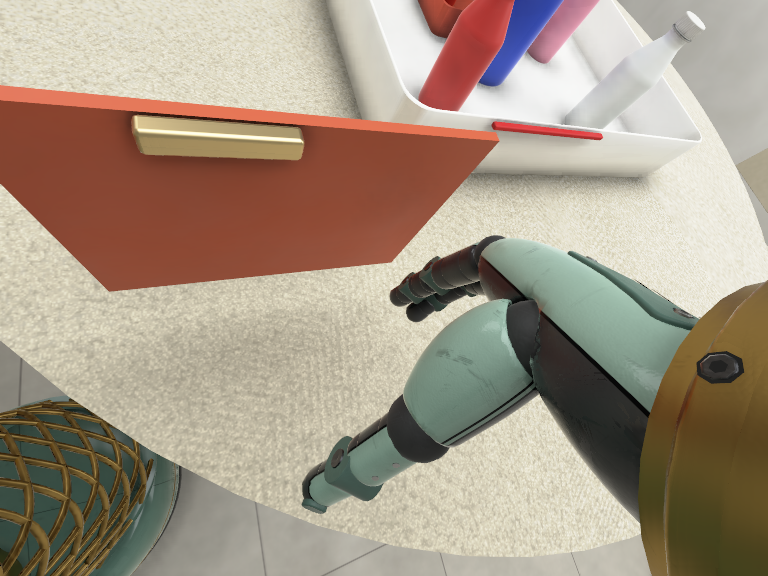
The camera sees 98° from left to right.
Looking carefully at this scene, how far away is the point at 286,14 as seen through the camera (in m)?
0.428

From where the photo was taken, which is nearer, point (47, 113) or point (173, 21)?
point (47, 113)

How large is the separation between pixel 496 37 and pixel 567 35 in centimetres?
34.0

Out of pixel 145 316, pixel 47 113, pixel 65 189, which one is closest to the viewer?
pixel 47 113

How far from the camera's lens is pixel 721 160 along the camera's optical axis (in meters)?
0.784

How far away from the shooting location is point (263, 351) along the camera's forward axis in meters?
0.270

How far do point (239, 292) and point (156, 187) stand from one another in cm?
16.2

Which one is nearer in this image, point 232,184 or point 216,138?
point 216,138

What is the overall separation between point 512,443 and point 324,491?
0.889 feet

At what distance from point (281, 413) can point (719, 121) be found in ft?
9.540

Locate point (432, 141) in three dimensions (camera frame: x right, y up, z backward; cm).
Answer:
(2.1, 6.3, -14.5)

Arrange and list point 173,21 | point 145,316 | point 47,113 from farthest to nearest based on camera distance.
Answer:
point 173,21 > point 145,316 > point 47,113

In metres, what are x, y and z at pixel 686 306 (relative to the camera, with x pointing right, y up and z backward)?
(0.460, -0.028, -0.510)

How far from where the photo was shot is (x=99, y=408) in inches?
8.70

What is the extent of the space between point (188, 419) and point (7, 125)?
202mm

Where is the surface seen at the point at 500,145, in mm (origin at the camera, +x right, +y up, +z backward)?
(138, 169, -398)

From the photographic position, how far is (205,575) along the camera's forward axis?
2.495 feet

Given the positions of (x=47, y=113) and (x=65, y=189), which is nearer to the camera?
(x=47, y=113)

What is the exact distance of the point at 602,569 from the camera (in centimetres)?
110.8

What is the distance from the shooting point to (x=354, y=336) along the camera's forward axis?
0.303 m

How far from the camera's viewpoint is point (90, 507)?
46.7 centimetres

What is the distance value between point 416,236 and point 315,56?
0.267 meters

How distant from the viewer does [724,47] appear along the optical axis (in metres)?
1.932
